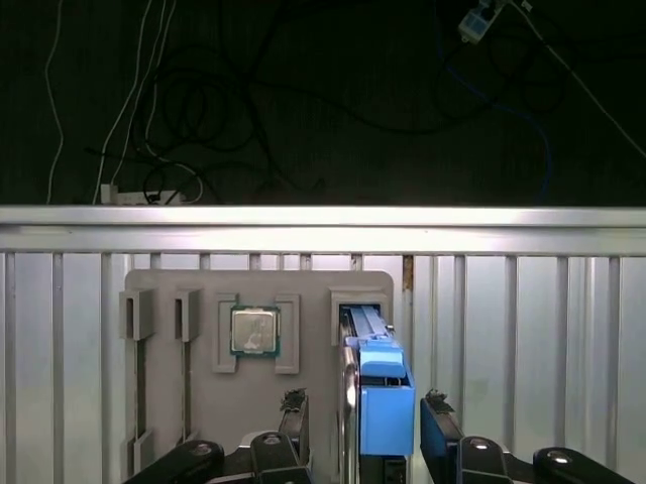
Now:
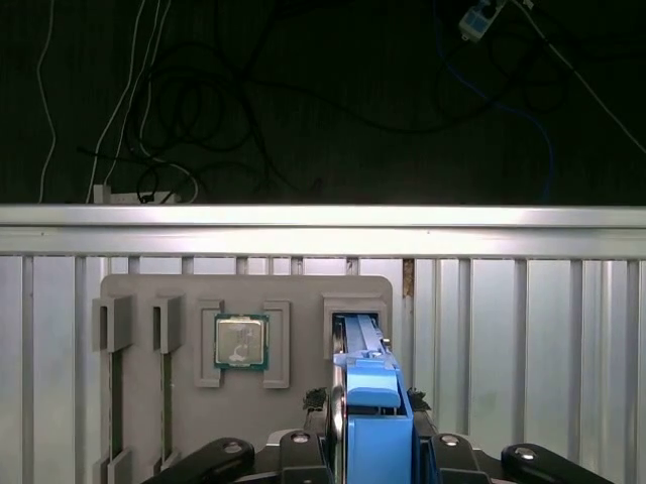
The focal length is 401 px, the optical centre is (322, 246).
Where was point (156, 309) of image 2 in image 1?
[178, 301]
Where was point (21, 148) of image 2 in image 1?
[30, 148]
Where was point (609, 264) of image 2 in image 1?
[592, 261]
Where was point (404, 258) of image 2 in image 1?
[404, 255]
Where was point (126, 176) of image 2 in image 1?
[133, 176]
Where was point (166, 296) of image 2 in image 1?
[186, 290]
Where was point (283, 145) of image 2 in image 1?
[286, 145]
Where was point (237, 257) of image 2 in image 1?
[250, 254]
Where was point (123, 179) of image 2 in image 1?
[130, 179]
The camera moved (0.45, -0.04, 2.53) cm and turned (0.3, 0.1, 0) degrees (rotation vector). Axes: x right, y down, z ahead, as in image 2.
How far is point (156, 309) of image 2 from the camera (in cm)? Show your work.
In image 1: (178, 301)
Lens distortion: small
With the camera's turn undone = (178, 301) rotated by (-0.3, -0.1, 0) degrees = (177, 303)
Shift in x = 177 - 156 = 21 px
Pixels from centre = 177 - 322 = -145 px
Depth = (focal length * move right - pixels from centre * move ahead) / shift = (401 * 0.45 - (-145) * 2.53) / 21 = (180.45 - (-366.85)) / 21 = 547.3 / 21 = 26.1 cm
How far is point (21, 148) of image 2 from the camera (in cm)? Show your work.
In image 1: (30, 148)
Lens distortion: small
With the camera's turn undone = (30, 148) rotated by (-0.3, -0.1, 0) degrees = (29, 150)
Shift in x = 29 - 21 = 8 px, too small to triangulate
Depth: about 115.9 cm
